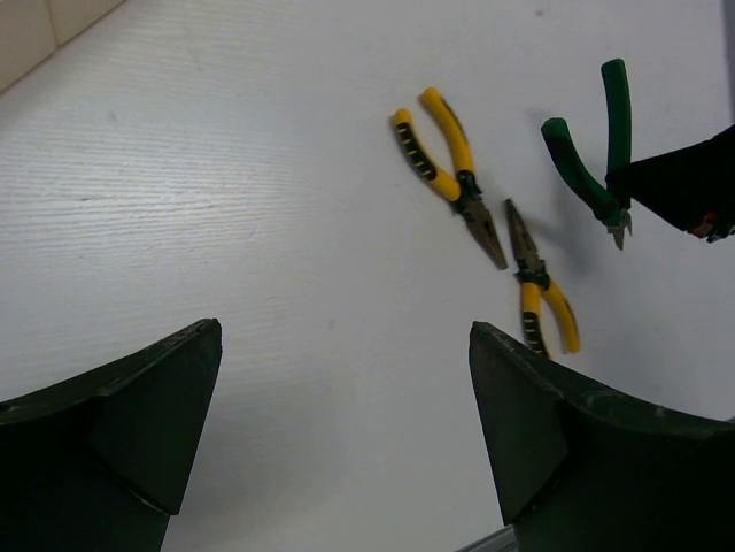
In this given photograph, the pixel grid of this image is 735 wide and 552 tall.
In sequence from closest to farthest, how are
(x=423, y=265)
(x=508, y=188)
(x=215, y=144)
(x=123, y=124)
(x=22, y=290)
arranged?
1. (x=22, y=290)
2. (x=123, y=124)
3. (x=215, y=144)
4. (x=423, y=265)
5. (x=508, y=188)

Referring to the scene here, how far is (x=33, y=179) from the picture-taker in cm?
24.4

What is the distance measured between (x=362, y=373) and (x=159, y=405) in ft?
0.785

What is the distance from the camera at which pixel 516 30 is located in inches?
16.79

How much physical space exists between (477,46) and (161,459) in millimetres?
416

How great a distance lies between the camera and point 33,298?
0.796 ft

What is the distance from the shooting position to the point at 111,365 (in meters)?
0.103

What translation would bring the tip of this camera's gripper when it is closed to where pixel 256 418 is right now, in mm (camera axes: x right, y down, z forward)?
(-62, 74, 149)

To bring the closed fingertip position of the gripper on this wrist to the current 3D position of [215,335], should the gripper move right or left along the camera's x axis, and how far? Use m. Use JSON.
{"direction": "left", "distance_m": 0.043}

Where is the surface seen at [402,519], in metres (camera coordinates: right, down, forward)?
(0.034, 0.186, 0.350)

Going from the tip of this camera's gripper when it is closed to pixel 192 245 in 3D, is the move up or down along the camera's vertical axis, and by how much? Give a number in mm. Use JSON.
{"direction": "up", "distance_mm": 39}

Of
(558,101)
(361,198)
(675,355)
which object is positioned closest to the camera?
(361,198)

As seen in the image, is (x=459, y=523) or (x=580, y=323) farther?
(x=580, y=323)

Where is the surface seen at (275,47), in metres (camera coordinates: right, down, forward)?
(-0.058, -0.162, 0.312)

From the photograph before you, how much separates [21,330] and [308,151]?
205mm

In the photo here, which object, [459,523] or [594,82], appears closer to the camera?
[459,523]

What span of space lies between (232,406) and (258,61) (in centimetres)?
23.2

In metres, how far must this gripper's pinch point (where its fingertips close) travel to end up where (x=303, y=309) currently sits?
0.170

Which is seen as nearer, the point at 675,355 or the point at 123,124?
the point at 123,124

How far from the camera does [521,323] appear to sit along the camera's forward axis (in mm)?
417

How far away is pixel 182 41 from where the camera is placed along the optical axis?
0.283 metres

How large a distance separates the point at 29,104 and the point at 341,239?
0.201 meters

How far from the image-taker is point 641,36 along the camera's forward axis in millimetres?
526

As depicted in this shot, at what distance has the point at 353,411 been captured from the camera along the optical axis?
33.2 centimetres

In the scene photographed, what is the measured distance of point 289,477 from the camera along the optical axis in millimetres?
308

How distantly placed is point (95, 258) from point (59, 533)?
0.706 ft

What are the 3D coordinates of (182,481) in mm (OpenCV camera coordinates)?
(-47, 54, 120)
